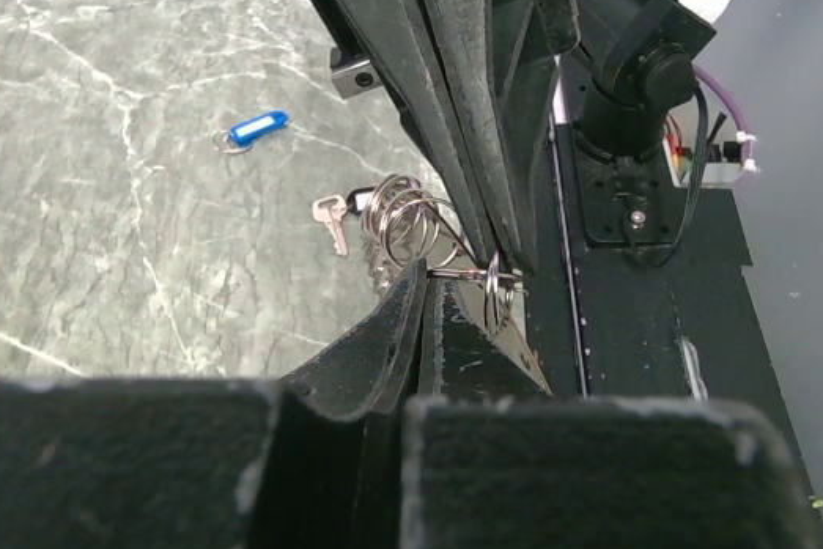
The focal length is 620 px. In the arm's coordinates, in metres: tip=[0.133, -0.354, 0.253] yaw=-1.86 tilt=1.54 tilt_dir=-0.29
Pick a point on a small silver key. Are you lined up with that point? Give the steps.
Small silver key: at (329, 221)
Spot straight below the gripper: (457, 504)
Offset right in the picture ~ -0.095 m
Offset up in the picture ~ 0.189 m
Picture right, in the arm's axes = (cos(yaw), sin(yaw)) = (cos(-1.86), sin(-1.86)) = (-0.285, -0.958)
Picture up, in the arm's axes = (-sin(yaw), cos(yaw)) = (0.958, -0.285)
Move = offset right * picture right + offset up * picture up = -0.095 * (-0.285, -0.958) + 0.189 * (0.958, -0.285) = (0.208, 0.037) m
Goal = tip + move = (0.133, -0.354) + (0.208, 0.037) = (0.341, -0.317) m
Length of the move = sqrt(0.208**2 + 0.037**2) = 0.211 m
Lined up (within 0.02 m)? 0.211 >= 0.02, so no
